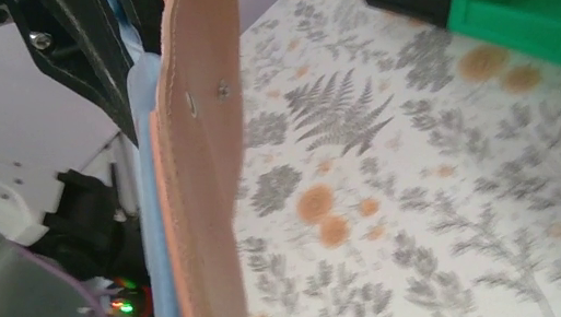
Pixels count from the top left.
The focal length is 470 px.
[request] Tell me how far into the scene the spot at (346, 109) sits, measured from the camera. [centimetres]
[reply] 49.7cm
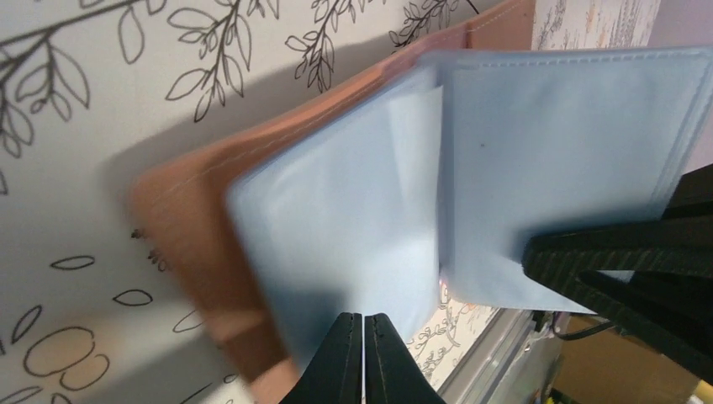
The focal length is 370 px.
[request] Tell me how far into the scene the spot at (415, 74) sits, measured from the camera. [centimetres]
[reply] 9.1cm
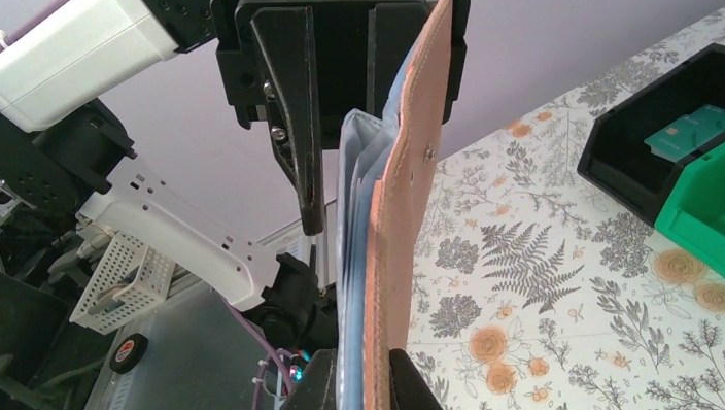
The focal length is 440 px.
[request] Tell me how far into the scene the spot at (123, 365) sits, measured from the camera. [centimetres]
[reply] 79.9cm
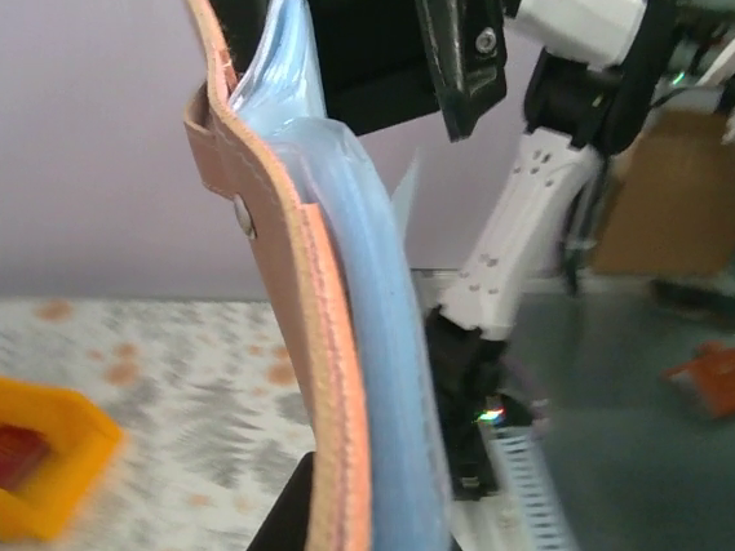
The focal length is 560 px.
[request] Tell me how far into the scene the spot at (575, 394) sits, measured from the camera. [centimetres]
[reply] 69.0cm
